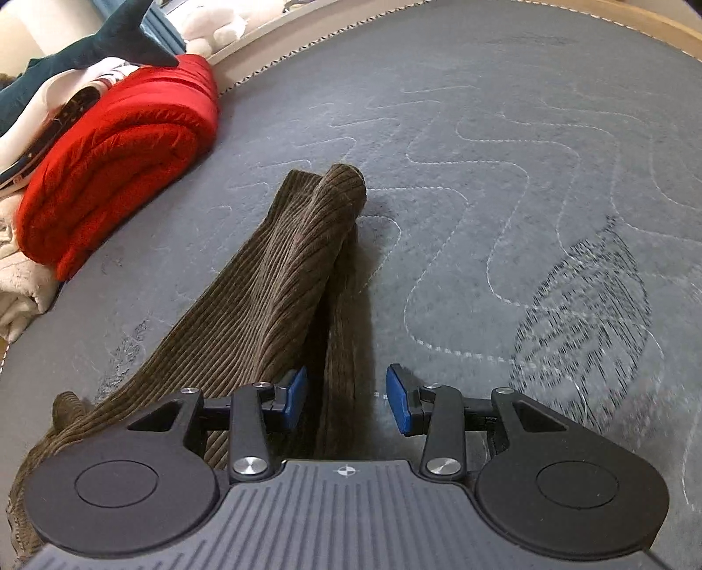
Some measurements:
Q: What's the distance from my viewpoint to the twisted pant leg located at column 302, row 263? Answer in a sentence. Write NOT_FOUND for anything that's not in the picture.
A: In this image, the depth of the twisted pant leg located at column 302, row 263 is roughly 15.8 cm.
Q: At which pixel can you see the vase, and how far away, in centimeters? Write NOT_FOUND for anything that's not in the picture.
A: NOT_FOUND
